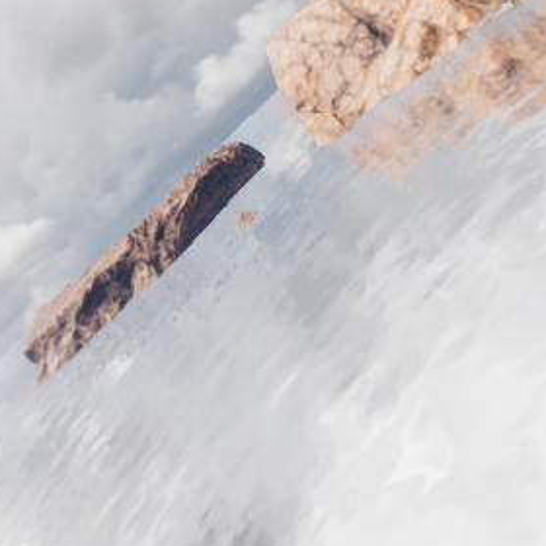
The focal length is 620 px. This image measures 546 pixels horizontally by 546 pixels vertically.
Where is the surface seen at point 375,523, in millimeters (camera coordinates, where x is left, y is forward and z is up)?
(-5970, 44134, -14629)

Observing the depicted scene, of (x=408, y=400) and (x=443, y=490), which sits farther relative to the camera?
(x=408, y=400)

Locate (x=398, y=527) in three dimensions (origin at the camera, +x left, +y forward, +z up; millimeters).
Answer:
(-7089, 42417, -14200)

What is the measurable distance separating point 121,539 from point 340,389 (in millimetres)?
29428

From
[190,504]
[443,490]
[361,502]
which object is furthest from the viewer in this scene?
[190,504]

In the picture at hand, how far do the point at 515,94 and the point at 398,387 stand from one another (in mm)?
46425

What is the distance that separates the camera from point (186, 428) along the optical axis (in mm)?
79857

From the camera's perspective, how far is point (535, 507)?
1428 inches

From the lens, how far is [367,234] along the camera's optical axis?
82247 millimetres

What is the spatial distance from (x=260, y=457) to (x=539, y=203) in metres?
33.2

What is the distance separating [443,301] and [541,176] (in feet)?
50.7

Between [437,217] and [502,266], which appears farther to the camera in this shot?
[437,217]

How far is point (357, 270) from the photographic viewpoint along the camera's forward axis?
76.1 metres

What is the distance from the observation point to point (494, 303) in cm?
5130

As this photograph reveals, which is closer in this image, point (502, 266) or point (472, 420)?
point (472, 420)

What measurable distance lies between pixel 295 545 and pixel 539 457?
1849 centimetres

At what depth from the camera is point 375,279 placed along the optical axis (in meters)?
70.5

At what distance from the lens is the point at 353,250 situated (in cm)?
8166

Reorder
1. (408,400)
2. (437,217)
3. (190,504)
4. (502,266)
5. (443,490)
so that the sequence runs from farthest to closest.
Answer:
(437,217) > (190,504) > (502,266) > (408,400) > (443,490)

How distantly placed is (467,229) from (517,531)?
1288 inches

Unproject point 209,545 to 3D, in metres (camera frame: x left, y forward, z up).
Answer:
(5.61, 56.85, -21.08)

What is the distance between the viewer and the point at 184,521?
62996mm

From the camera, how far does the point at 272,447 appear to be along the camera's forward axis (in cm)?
6084
